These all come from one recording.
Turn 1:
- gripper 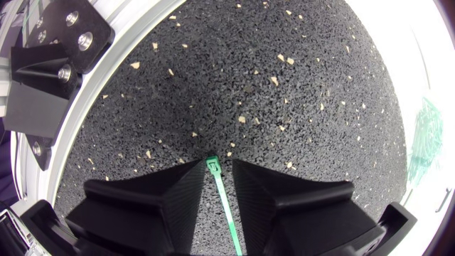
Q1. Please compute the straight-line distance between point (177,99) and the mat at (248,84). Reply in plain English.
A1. The distance separating point (177,99) and the mat at (248,84) is roughly 5.3 cm.

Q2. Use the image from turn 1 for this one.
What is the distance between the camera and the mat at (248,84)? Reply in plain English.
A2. The camera's distance to the mat at (248,84) comes out to 11.5 cm.

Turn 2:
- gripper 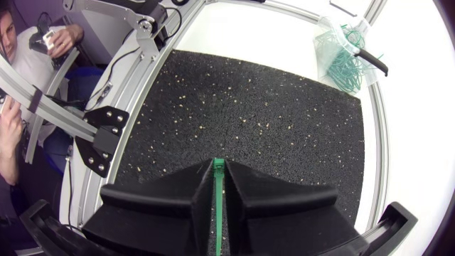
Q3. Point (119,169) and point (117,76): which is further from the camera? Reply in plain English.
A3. Ranking point (119,169) and point (117,76) by depth, the farther comes out as point (117,76).

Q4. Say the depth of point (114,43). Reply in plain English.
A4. In this image, the depth of point (114,43) is roughly 117.5 cm.

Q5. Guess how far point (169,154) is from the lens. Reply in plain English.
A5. The estimated depth of point (169,154) from the camera is 31.2 cm.

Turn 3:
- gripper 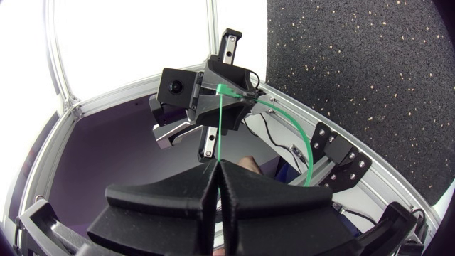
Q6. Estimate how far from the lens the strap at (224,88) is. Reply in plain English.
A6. The camera's distance to the strap at (224,88) comes out to 9.8 cm.

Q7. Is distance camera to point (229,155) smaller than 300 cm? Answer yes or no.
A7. Yes.

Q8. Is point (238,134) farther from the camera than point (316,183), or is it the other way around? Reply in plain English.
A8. Measured from the camera, the farther of point (238,134) and point (316,183) is point (238,134).

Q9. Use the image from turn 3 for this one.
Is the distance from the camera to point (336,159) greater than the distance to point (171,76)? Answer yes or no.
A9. Yes.

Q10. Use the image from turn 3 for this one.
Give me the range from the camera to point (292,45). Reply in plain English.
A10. Point (292,45) appears at a camera distance of 34.1 cm.

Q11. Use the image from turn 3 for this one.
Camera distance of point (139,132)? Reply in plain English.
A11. The range from the camera to point (139,132) is 191.0 cm.

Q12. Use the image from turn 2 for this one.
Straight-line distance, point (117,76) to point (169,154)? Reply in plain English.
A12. The distance of point (117,76) from point (169,154) is about 31.2 cm.

